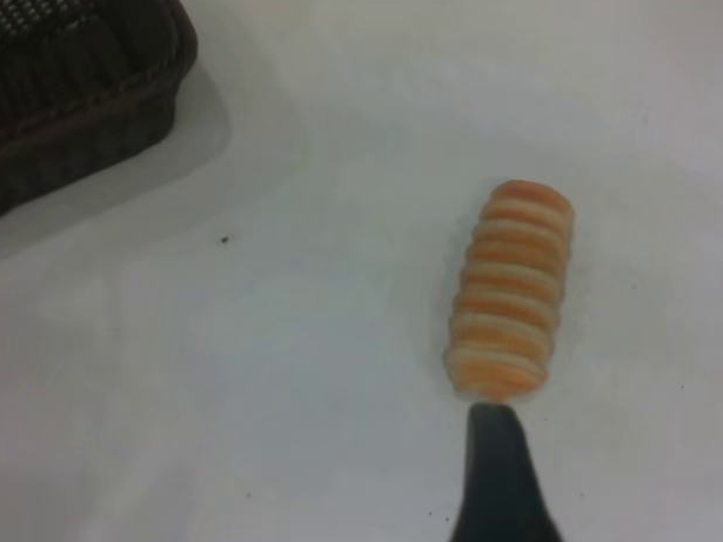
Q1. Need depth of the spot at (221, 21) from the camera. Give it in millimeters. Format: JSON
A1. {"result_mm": 591}

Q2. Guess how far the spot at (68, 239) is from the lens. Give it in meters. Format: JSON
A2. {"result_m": 0.505}

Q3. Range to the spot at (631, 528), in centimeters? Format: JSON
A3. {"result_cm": 40.3}

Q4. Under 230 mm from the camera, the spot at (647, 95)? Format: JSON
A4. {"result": false}

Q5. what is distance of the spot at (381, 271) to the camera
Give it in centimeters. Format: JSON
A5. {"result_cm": 48.3}

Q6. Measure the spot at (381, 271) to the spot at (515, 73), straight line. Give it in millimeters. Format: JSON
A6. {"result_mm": 197}

